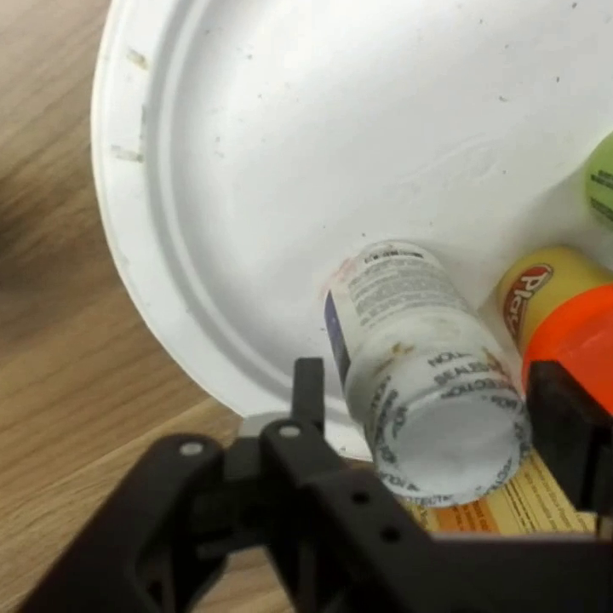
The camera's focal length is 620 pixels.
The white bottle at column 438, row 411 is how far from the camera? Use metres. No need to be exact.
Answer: ~0.15 m
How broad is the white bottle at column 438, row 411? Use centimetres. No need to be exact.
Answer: ~4 cm
